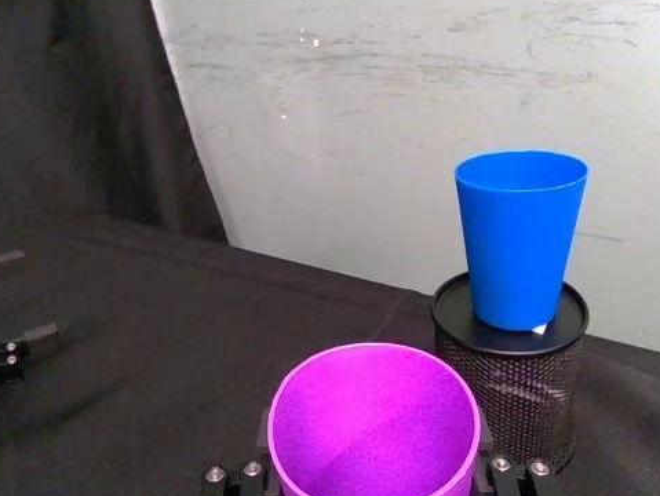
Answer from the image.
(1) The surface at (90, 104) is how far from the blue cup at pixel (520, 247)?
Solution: About 29.6 inches
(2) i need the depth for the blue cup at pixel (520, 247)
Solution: About 10.1 inches
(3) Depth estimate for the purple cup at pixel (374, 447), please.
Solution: About 6.6 inches
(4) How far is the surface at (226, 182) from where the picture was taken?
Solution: About 40.9 inches
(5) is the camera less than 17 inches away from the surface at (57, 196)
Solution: No
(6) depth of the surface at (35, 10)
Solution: About 29.3 inches
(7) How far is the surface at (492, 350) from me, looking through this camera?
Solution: About 10.8 inches
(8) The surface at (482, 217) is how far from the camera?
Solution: About 10.3 inches
